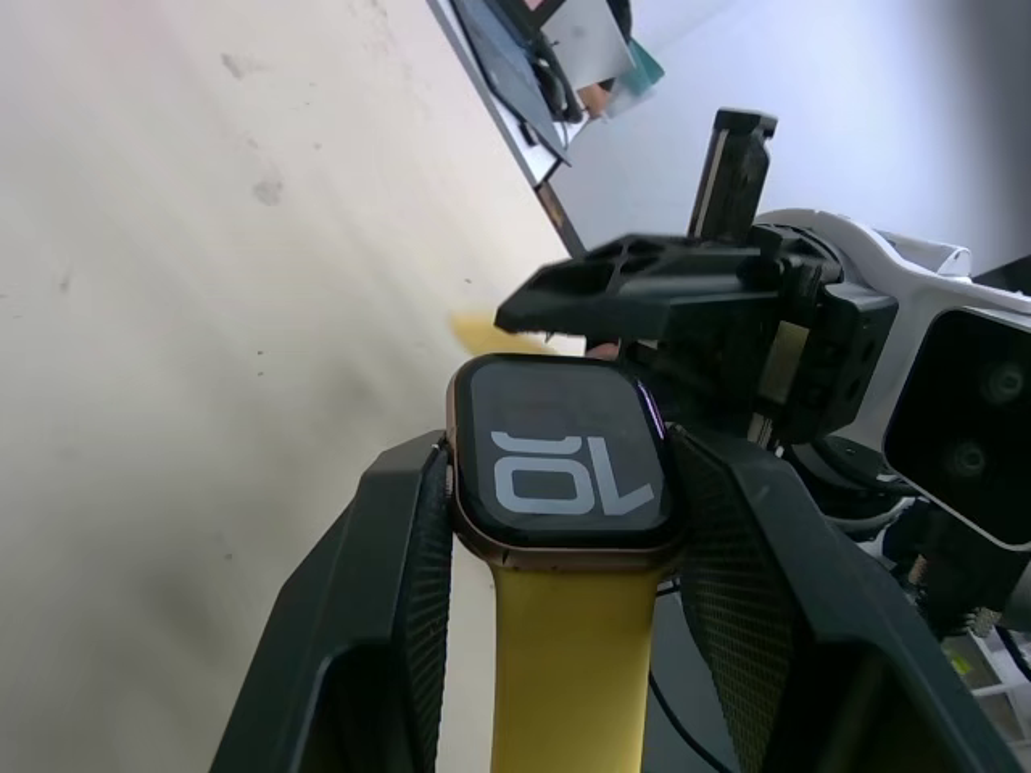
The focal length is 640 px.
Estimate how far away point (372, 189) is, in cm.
29.7
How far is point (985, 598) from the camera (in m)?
0.147
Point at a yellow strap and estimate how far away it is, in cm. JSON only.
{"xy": [574, 632], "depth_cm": 8.8}
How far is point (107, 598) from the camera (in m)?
0.126
